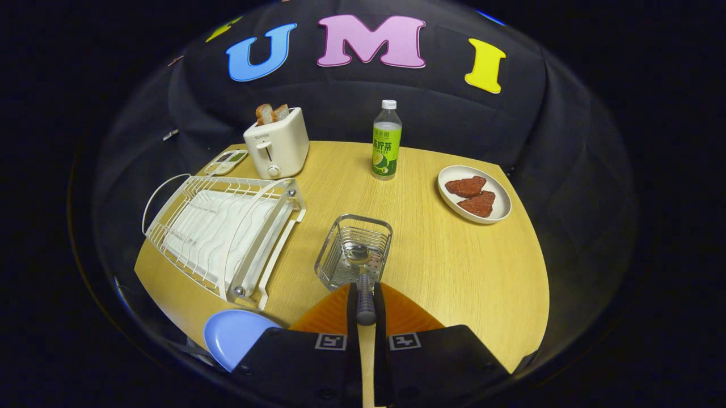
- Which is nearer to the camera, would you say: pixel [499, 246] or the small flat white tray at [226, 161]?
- Pixel [499, 246]
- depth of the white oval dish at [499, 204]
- Approximately 37.1 cm
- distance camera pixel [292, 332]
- Approximately 6.4 cm
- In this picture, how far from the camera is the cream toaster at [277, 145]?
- Approximately 35.7 cm
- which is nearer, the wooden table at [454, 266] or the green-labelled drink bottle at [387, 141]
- The wooden table
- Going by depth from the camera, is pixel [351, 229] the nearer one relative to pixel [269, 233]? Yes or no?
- Yes
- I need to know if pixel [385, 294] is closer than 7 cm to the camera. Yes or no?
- No
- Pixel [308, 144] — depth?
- Approximately 52.5 cm
